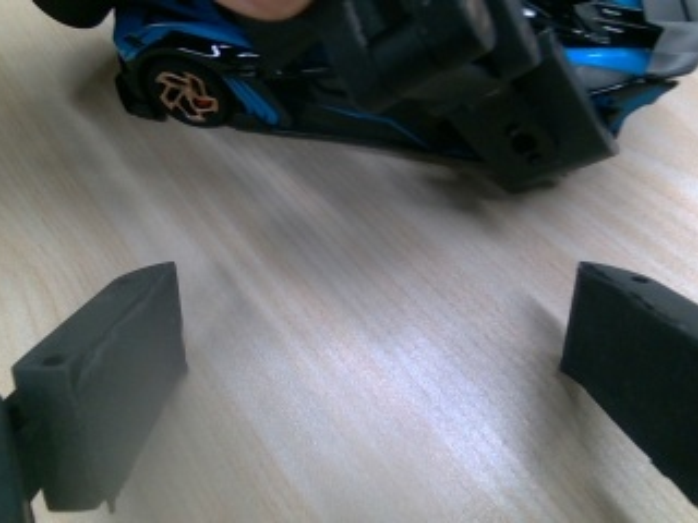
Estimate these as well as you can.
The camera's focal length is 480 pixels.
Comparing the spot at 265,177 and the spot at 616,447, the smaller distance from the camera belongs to the spot at 616,447.
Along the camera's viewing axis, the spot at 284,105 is five inches out.
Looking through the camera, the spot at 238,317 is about four inches away.
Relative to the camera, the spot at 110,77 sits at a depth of six inches.
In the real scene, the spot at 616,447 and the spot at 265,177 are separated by four inches, point to point.
